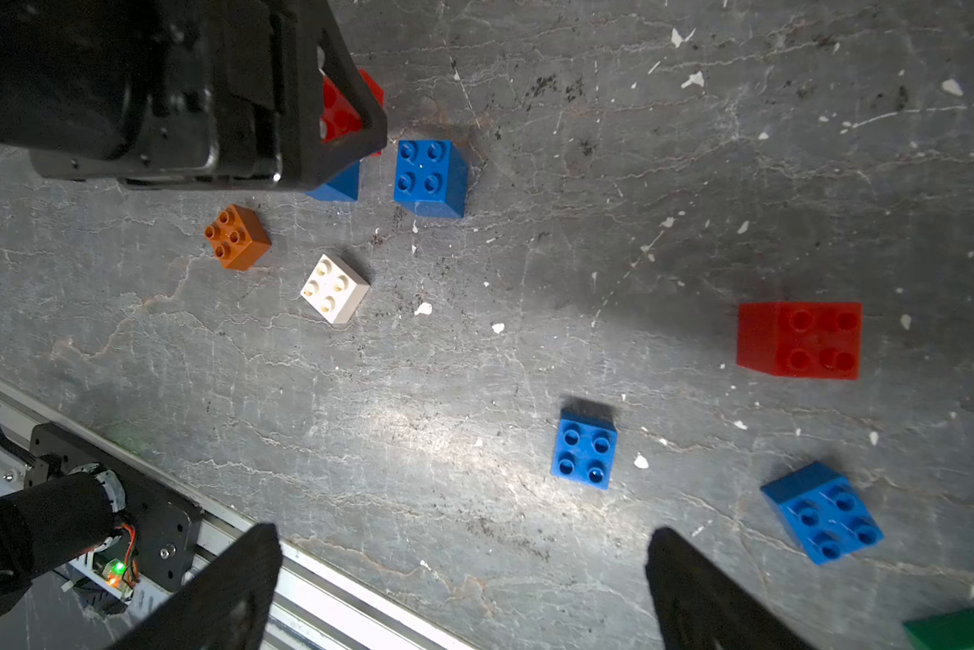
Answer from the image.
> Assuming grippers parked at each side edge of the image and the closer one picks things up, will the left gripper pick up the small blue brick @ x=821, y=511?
no
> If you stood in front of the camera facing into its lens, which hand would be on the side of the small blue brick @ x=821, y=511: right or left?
left
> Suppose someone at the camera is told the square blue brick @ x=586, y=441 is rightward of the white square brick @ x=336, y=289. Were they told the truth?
yes
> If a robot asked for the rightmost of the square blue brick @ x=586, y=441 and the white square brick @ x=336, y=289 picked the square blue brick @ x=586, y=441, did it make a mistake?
no
